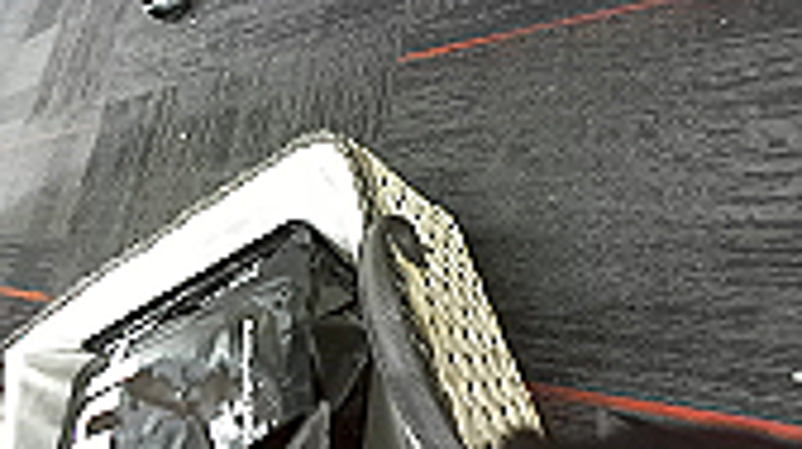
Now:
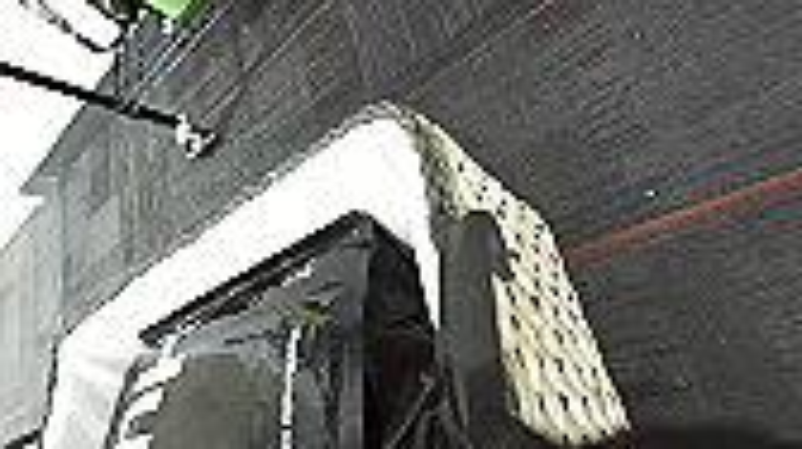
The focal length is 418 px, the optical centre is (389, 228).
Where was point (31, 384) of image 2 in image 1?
out of view
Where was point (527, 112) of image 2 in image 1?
[632, 143]
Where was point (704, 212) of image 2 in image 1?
out of view
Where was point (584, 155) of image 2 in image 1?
[702, 254]
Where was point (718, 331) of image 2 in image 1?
out of view
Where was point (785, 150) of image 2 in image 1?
out of view
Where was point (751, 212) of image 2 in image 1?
out of view
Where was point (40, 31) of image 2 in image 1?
out of view
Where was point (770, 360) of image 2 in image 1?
out of view
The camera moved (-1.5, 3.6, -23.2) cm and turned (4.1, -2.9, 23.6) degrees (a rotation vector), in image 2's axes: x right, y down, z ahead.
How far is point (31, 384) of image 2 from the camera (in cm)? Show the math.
Match in image 1: out of view, so can't triangulate
Depth by eye ≈ 158.1 cm
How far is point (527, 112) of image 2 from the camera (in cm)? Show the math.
Match in image 1: (632, 143)
Lens distortion: small
Corrected for the turn = (632, 143) rotated by (-4.1, 2.9, -23.6) degrees = (606, 76)
Shift in x = 606 - 527 = 79 px
Pixels from centre = 606 - 389 = 217 px
Depth = (focal length · move right - pixels from centre · move ahead) / shift = (418 · (-1.5) - 217 · (-23.2)) / 79 = (-627 - (-5034.4)) / 79 = 4407.4 / 79 = 55.8 cm
